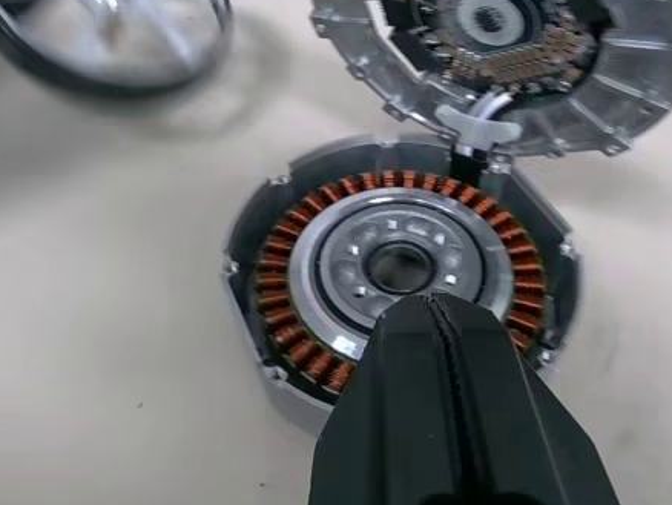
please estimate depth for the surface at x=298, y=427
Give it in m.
0.165 meters

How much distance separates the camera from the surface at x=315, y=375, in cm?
14.7 centimeters

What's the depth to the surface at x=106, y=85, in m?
0.187 meters

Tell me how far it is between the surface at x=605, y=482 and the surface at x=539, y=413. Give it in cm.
0.9 centimeters

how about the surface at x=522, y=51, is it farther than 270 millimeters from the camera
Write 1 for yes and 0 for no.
0

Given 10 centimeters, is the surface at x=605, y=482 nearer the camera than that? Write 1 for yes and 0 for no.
1

